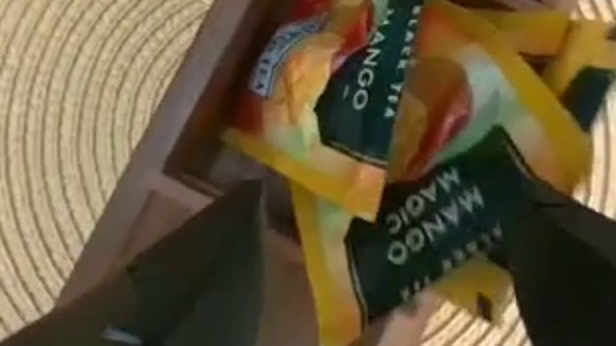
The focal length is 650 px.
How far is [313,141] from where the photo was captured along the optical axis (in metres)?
0.130

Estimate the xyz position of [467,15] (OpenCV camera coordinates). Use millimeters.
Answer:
(33, -33, 133)

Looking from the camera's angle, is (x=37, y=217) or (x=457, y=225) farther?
(x=37, y=217)

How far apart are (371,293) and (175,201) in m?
0.046

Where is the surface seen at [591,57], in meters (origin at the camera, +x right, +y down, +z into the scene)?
(0.056, -0.023, 0.125)

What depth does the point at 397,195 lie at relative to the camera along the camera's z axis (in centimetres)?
13.0

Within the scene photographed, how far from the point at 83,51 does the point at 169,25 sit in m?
0.028

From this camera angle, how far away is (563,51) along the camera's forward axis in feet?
0.417

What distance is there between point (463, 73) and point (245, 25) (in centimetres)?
4.9

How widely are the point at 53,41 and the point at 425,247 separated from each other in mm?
138

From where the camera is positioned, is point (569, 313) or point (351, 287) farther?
point (351, 287)

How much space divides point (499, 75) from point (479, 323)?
10.0cm

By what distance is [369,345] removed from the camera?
6.12 inches

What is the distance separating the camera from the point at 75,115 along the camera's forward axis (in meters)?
0.201

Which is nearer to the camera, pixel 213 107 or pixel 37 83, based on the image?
pixel 213 107

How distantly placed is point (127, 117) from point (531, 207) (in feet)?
0.461

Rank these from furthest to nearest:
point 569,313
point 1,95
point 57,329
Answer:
point 1,95, point 569,313, point 57,329

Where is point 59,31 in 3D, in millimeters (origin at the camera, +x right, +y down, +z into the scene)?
(-77, -44, 202)

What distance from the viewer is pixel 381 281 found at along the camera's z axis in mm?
129

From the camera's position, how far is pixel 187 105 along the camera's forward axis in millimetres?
140

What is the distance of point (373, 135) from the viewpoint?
12.3cm

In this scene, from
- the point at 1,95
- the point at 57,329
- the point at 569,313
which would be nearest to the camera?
the point at 57,329

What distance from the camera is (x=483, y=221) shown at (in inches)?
4.77
